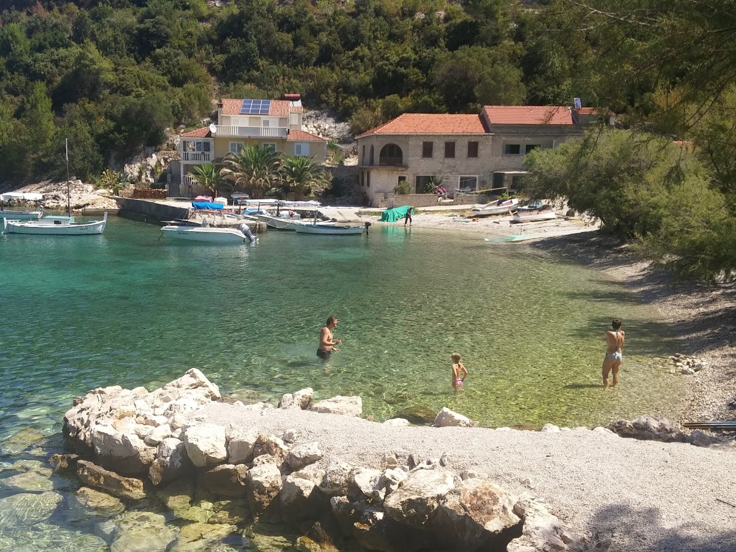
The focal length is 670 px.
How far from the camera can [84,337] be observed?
16565mm

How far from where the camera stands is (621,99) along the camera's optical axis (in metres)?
7.97

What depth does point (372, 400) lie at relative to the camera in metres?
12.4

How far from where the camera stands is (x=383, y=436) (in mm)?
9061

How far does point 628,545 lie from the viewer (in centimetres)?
651

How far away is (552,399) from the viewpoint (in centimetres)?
1251

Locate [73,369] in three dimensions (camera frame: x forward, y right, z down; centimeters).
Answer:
(1387, -611, 194)

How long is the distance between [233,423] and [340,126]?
200 feet

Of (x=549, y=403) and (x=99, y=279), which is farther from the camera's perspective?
(x=99, y=279)

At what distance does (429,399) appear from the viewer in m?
12.5

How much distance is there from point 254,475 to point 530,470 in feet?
11.0

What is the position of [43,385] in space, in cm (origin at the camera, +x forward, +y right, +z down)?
(1281, -623, 210)

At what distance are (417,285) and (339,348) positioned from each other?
9.20 metres

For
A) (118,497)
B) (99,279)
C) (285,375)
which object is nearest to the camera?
(118,497)

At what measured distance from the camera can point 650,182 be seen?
26336 millimetres

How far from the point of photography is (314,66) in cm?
7508

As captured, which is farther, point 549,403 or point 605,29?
point 549,403

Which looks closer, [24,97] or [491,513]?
[491,513]

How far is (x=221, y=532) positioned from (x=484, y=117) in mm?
51213

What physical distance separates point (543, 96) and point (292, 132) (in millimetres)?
21936

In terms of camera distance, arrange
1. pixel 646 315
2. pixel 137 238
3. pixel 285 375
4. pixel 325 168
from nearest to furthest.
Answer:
pixel 285 375, pixel 646 315, pixel 137 238, pixel 325 168

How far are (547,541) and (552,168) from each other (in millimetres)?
29945

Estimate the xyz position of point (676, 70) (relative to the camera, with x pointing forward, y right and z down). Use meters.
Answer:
(7.24, 3.28, -2.18)
